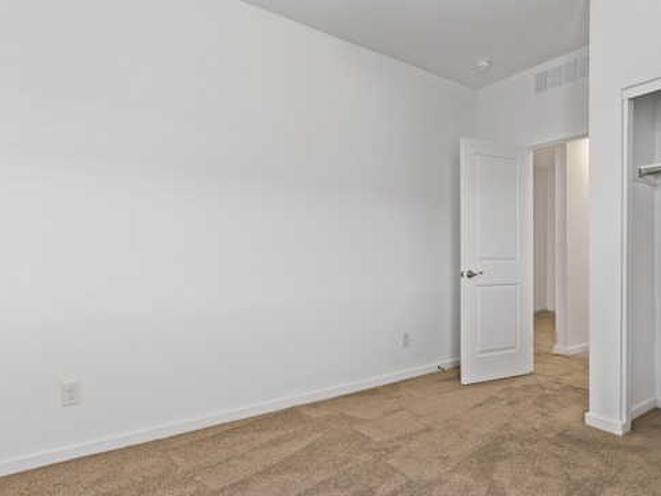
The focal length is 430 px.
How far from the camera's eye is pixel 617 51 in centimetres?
257

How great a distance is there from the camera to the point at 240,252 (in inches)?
111

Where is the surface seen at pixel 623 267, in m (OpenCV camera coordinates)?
(1.75, 0.12, 2.51)

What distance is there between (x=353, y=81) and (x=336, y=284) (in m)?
1.60

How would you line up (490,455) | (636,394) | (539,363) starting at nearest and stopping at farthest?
(490,455), (636,394), (539,363)

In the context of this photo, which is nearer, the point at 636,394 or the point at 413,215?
the point at 636,394

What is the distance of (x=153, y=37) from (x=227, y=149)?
2.41ft

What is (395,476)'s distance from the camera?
2025 mm

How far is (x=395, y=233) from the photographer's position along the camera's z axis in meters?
3.62

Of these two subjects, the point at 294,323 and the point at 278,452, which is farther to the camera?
the point at 294,323

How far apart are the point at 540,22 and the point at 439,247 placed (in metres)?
1.88

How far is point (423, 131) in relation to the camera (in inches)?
151

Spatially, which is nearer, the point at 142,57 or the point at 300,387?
the point at 142,57

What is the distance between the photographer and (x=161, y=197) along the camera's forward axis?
2.54 meters

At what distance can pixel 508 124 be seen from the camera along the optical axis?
403 cm

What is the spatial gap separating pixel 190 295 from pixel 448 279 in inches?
93.8

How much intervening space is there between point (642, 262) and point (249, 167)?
2.67 m

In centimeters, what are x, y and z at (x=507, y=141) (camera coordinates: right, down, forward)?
(168, -101, 405)

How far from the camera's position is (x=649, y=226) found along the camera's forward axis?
2.85m

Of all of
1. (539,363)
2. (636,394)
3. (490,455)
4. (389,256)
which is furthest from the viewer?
(539,363)

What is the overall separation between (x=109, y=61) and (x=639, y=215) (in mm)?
3345

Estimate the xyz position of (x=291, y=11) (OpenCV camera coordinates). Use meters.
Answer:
(-0.27, -1.62, 2.99)

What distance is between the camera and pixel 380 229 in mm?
3519
